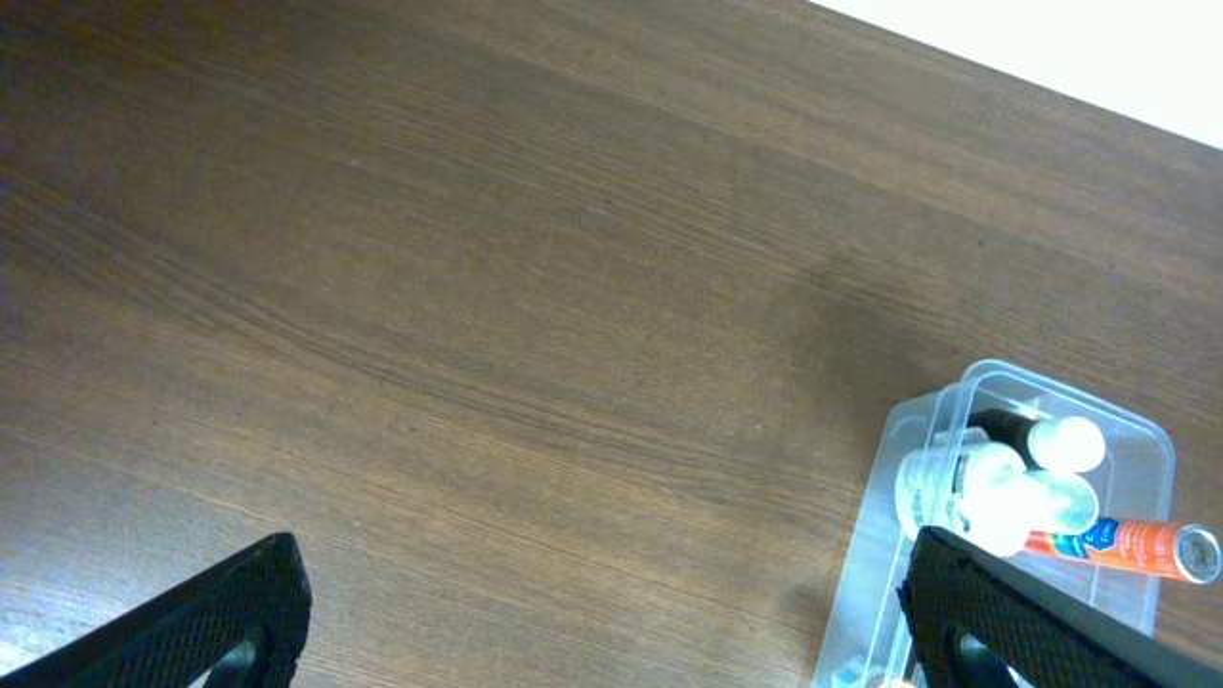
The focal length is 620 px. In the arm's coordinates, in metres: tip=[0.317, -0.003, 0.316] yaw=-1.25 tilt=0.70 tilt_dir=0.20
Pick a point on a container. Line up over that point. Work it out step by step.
Container: pixel (876, 564)
Going straight down, the gripper lands at: (559, 511)
Error right in the picture: about 0.215 m
Error up in the picture: about -0.035 m
Picture right, in the arm's axes = (cos(yaw), sin(yaw)) = (cos(-1.25), sin(-1.25)) = (0.315, -0.949)
Picture up, in the arm's axes = (-sin(yaw), cos(yaw)) = (0.949, 0.315)
Move = error right * picture right + error up * picture up = 0.215 * (0.315, -0.949) + (-0.035) * (0.949, 0.315) = (0.035, -0.215) m
New position = tip + move = (0.317, -0.003) + (0.035, -0.215) = (0.352, -0.218) m
Distance to move = sqrt(0.035^2 + (-0.215)^2) = 0.218 m
Lined up already (within 0.02 m)? 0.218 >= 0.02, so no
